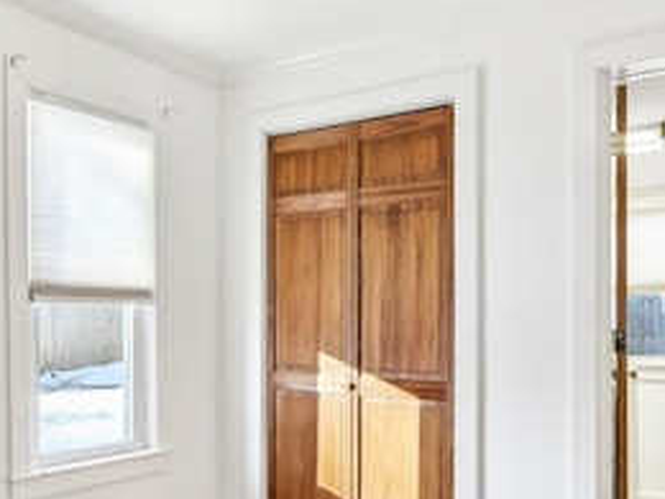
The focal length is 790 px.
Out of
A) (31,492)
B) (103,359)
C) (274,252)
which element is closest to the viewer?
(31,492)

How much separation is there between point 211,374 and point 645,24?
243 centimetres

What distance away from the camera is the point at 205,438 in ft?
13.1

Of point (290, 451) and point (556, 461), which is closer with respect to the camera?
point (556, 461)

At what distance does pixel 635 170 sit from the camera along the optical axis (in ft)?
19.6

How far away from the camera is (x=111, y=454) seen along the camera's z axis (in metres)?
3.44

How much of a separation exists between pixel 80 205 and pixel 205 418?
1.34 metres

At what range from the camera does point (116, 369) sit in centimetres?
355

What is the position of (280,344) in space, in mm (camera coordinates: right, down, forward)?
(-279, 489, 4018)

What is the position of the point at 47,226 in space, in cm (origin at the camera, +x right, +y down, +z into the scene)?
(-117, -9, 314)

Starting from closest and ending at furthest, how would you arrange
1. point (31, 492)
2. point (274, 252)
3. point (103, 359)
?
point (31, 492) → point (103, 359) → point (274, 252)

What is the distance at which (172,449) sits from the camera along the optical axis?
3737mm

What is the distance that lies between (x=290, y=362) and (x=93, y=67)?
168 centimetres

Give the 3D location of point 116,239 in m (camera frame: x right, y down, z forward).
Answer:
(-0.97, -0.04, 3.46)

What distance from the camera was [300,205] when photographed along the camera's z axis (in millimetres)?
4008

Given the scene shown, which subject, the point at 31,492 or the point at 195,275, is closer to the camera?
the point at 31,492

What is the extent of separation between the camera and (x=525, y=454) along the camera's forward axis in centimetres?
334

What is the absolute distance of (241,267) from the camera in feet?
13.5

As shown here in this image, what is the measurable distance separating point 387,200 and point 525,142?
0.65m

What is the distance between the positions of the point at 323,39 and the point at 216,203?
970mm

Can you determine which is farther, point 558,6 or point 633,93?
point 633,93

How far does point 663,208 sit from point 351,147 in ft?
10.9

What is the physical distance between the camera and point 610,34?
11.0ft
